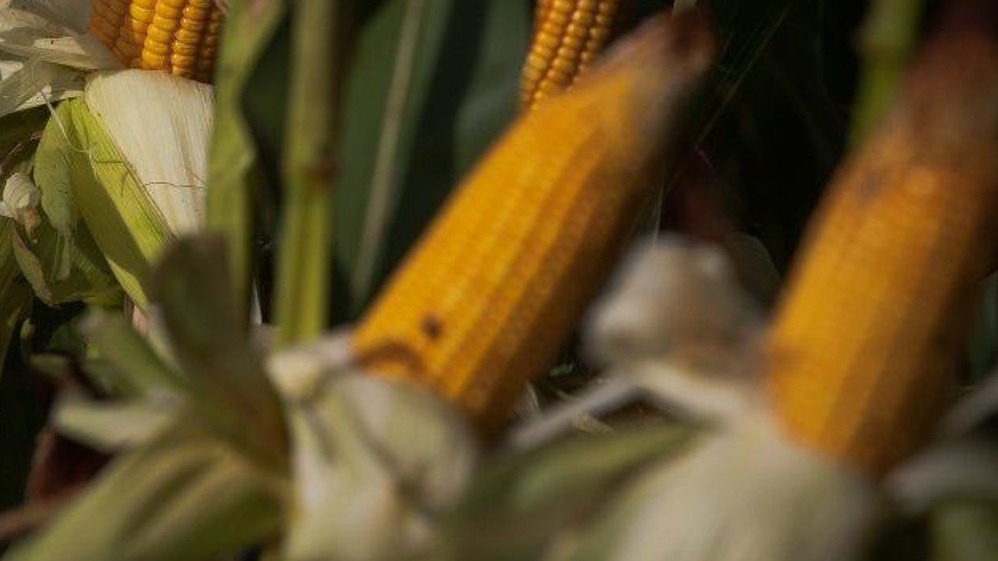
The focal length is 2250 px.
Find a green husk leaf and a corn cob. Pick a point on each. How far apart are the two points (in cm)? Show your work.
Green husk leaf: at (122, 531), depth: about 77.8 cm
Corn cob: at (534, 229), depth: about 79.1 cm
Difference across the image: about 17.8 cm
Depth difference = 79.1 - 77.8 = 1.3 cm
Straight-line distance = sqrt(difference across the image^2 + depth difference^2) = sqrt(17.8^2 + 1.3^2) = 17.8 cm
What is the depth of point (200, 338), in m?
0.795
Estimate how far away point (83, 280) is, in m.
1.067
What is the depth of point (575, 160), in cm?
79.3
